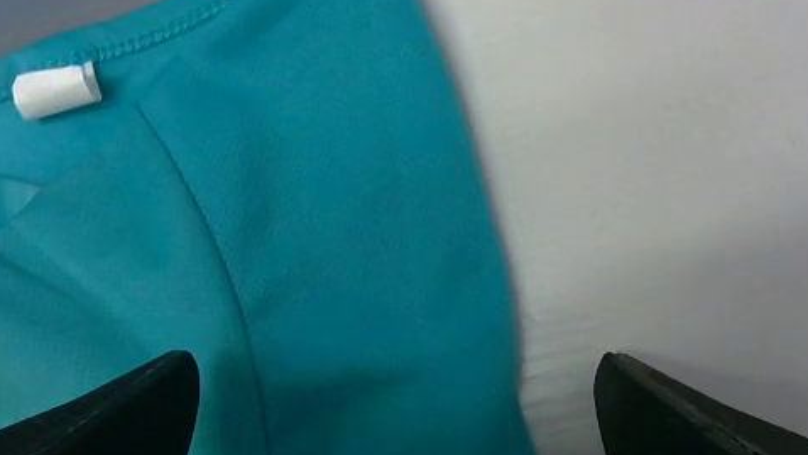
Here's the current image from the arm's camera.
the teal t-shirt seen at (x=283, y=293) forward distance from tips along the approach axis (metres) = 0.02
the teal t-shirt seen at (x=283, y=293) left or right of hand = left
